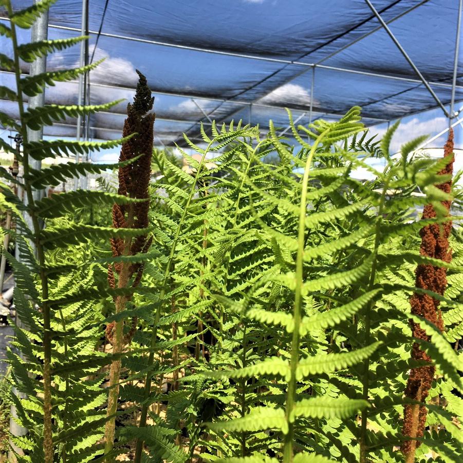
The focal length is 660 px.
Compare the depth of the brown stalk at pixel x=129, y=246 and the fern stem at pixel x=38, y=252. Which is farther?
Answer: brown stalk
Determine the additional camera distance of the spot at x=423, y=375 over the spot at x=60, y=233. Report lengths in centimetres. Digits only.
Answer: 10.9
Measure how far the brown fertile frond at pixel x=427, y=305 and the fern stem at pixel x=38, y=252 are from each other. Report lengths in centimetres. Digits only.
Answer: 45.9
How far off is the spot at x=440, y=274 from whoever took this picture, in centimetres? Digits only.
Answer: 82.0
How far is it from the spot at x=423, y=375 over to the brown stalk at pixel x=129, y=246, in centimetres? Digits only.
Answer: 40.1
Distance from camera to the brown fertile frond at pixel x=427, y=305: does it exceed 200 cm?
Answer: no
distance from camera to the spot at x=417, y=304, in centimetres? Digits only.
Answer: 80.5
Distance between the spot at x=417, y=304 and the spot at x=440, y=274 please
Report lengths in centimetres. Digits only.
Answer: 5.1
